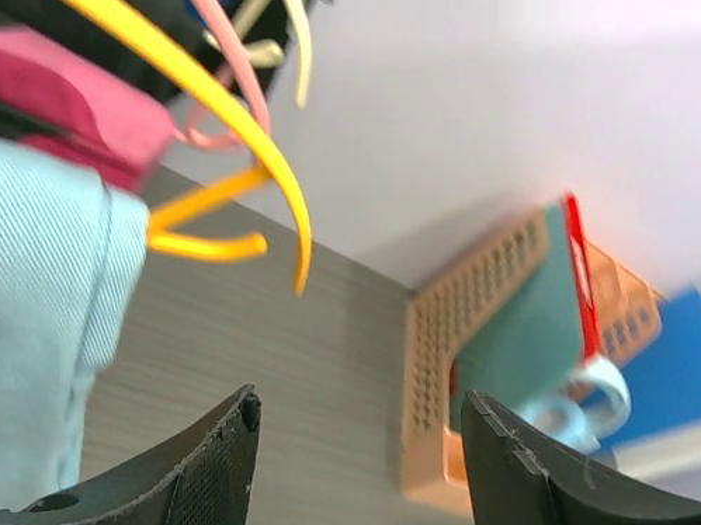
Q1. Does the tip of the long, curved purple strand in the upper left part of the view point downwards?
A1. The tip does point downwards, but the long curved strand is yellow rather than purple.

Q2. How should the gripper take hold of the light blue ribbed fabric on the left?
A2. It should gently pinch a loose fold of the fabric and lift it slowly, so that the material neither snags nor stretches.

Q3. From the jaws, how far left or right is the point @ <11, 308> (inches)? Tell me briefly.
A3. Roughly 4.1 inches to the left for the point @ <11, 308>.

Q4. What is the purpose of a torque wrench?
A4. A torque wrench is used to tighten a fastener to a specified torque.

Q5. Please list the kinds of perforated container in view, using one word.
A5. Basket

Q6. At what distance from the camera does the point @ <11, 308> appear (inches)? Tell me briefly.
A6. It's about 6.3 inches away.

